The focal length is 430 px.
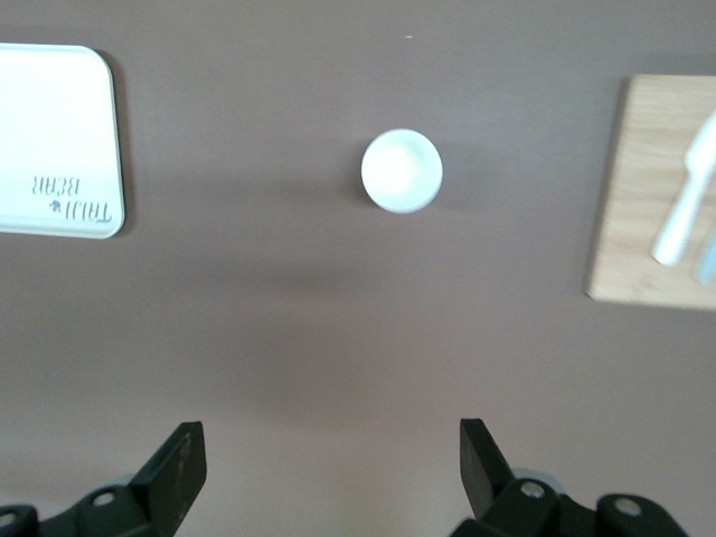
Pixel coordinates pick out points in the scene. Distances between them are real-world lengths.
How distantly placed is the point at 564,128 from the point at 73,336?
67.5 cm

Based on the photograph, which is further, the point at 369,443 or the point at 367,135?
the point at 369,443

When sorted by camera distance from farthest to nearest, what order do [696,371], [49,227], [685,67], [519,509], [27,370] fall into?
[27,370] → [49,227] → [696,371] → [685,67] → [519,509]

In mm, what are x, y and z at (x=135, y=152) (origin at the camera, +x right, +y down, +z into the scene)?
(-271, -142, 518)

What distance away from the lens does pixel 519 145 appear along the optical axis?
470mm

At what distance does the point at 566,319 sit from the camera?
51.1cm

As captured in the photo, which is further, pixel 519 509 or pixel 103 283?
pixel 103 283

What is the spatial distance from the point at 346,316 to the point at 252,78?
0.30 meters

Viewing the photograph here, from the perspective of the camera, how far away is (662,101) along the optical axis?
0.43 meters

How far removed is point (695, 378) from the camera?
0.51 metres

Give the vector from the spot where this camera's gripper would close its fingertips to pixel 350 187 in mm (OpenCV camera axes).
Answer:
(-1, -156, 337)

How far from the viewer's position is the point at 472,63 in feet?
1.49

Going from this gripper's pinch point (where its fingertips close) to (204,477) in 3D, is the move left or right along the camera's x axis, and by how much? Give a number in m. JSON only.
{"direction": "left", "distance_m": 0.043}

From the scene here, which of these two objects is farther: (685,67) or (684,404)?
(684,404)

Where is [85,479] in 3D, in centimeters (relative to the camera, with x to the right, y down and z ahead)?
(-42.0, 31.9, 65.4)

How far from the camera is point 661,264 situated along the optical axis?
1.546ft

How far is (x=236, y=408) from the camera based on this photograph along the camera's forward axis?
0.59 m

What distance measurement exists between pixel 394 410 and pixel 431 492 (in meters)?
0.14

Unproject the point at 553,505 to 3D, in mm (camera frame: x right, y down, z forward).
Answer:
(44, 54, 98)

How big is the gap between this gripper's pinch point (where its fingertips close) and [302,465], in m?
0.49

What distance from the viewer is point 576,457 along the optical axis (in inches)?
21.83

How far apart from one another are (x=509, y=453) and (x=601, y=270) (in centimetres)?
26.5

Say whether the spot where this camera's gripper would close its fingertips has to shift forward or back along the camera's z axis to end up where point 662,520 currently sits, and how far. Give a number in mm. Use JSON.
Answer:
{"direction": "back", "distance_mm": 73}

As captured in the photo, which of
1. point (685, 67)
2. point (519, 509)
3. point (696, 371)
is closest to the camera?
point (519, 509)

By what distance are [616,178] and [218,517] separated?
700 millimetres

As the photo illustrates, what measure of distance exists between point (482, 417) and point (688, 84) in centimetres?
43.0

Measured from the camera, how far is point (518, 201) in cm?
48.5
